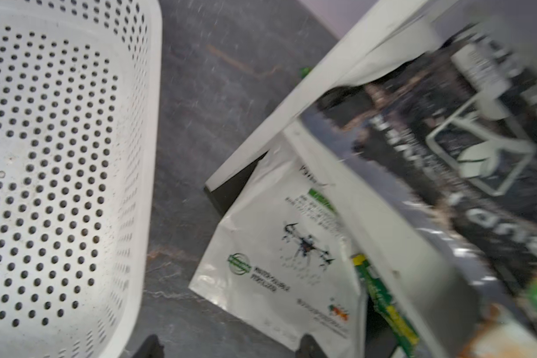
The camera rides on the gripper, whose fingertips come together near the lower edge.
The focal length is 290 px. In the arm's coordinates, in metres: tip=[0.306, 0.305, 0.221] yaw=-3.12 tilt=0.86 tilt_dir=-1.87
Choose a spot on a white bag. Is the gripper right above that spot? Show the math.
White bag: pixel (286, 250)
Where the gripper would land: (151, 316)
Error right in the picture: about 0.133 m
Error up in the picture: about 0.062 m
Picture right, in the arm's axes = (cos(yaw), sin(yaw)) = (cos(-3.12), sin(-3.12)) = (-1.000, -0.022)
Picture up, in the arm's axes = (-sin(yaw), cos(yaw)) = (0.022, -1.000)
Move = error right * picture right + error up * picture up = 0.133 * (-1.000, -0.022) + 0.062 * (0.022, -1.000) = (-0.132, -0.065) m
Goal = tip + move = (0.306, 0.305) + (-0.132, -0.065) = (0.174, 0.240) m
Distance to move = sqrt((-0.132)^2 + (-0.065)^2) = 0.147 m
Lined up (within 0.02 m)? 0.147 >= 0.02, so no
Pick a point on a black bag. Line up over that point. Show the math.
Black bag: pixel (486, 149)
Where the gripper would land: (151, 316)
Error right in the picture: about 0.181 m
Error up in the picture: about 0.102 m
Picture right, in the arm's axes = (cos(yaw), sin(yaw)) = (cos(-3.12), sin(-3.12)) = (-1.000, -0.022)
Picture up, in the arm's axes = (-sin(yaw), cos(yaw)) = (0.022, -1.000)
Move = error right * picture right + error up * picture up = 0.181 * (-1.000, -0.022) + 0.102 * (0.022, -1.000) = (-0.179, -0.106) m
Goal = tip + move = (0.306, 0.305) + (-0.179, -0.106) = (0.127, 0.199) m
Distance to move = sqrt((-0.179)^2 + (-0.106)^2) = 0.208 m
Lined up already (within 0.02 m)? 0.208 >= 0.02, so no
